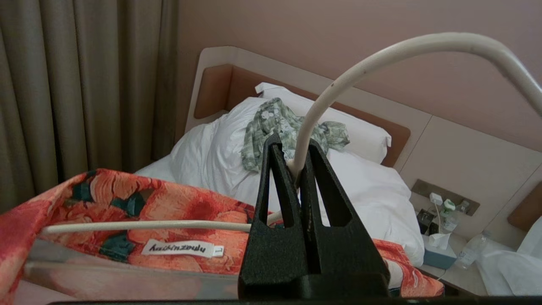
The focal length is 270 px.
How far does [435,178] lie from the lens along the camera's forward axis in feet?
5.058

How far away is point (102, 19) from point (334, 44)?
4.234 feet

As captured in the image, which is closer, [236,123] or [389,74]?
[236,123]

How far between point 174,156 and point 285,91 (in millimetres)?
634

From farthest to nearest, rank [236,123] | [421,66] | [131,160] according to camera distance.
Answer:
[131,160] → [421,66] → [236,123]

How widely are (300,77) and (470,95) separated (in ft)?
2.917

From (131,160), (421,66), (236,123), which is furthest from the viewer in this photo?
(131,160)

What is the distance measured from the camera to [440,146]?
4.895 ft

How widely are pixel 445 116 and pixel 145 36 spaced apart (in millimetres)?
1841

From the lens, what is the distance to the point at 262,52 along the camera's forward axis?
1.661 m

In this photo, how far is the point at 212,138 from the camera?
3.960 ft

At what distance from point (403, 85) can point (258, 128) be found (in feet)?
2.962

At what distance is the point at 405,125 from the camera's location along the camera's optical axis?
1493mm

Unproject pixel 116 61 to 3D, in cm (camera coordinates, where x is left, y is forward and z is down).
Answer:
(93.8, 163.5, -55.1)

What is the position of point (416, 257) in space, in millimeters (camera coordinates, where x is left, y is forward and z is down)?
(-586, 1087, 423)

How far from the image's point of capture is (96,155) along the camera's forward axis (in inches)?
66.48

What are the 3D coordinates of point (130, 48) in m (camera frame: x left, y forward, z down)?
(0.883, 1.692, -0.652)

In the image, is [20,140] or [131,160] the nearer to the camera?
[20,140]

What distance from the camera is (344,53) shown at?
4.963 feet

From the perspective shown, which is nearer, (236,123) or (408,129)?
(236,123)

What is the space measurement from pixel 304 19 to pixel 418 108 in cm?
80.2

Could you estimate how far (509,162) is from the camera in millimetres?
1431

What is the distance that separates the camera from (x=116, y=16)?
152.9cm
